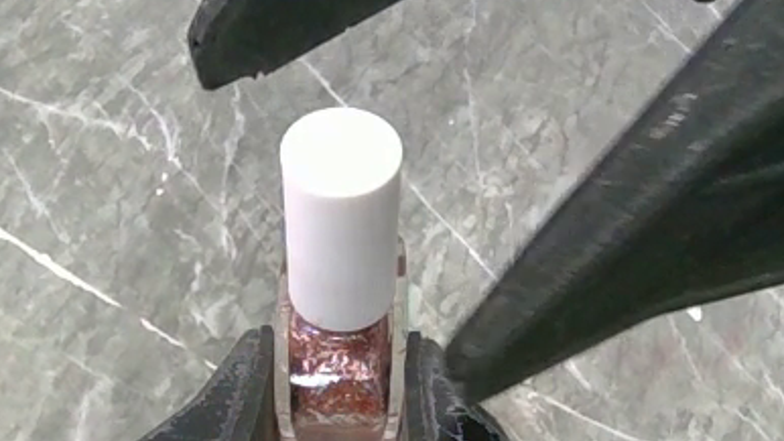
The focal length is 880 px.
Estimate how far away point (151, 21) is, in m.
0.566
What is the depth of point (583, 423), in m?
0.443
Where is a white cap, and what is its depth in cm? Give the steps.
Position in the image: (338, 143)
Opposite edges: (285, 219), (397, 219)
Size in the image = 397 - 285 = 112 px
Real size ≈ 1.4 cm
Depth = focal length × real size / size in the image = 880 × 1.4 / 112 = 11.0 cm
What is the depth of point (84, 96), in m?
0.527
